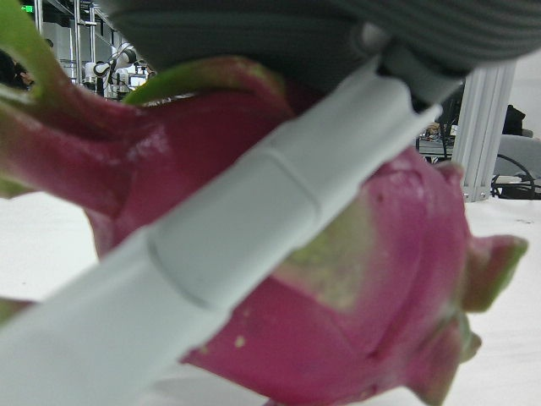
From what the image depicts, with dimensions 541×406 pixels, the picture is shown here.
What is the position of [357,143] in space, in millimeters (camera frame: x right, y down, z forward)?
(16, -11, 72)

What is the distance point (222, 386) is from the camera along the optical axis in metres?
0.195

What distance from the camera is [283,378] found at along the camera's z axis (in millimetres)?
104

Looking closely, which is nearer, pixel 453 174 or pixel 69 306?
pixel 69 306

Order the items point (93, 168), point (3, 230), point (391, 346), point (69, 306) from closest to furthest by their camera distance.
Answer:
1. point (69, 306)
2. point (93, 168)
3. point (391, 346)
4. point (3, 230)

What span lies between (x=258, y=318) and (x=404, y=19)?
7.6 cm

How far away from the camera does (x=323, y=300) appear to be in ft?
0.316

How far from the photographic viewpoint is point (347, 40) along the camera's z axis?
0.083 m

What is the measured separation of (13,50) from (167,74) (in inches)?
1.24

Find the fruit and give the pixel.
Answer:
[354, 329]

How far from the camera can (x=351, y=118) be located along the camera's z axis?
0.238 feet

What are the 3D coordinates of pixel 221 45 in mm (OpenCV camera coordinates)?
(-11, -35, 87)

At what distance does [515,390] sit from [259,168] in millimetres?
218

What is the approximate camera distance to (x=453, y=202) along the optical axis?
11.0cm

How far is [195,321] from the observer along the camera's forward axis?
2.54 inches

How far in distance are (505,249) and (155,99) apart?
0.372 feet

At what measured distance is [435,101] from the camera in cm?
7.8

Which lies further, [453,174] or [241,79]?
[453,174]
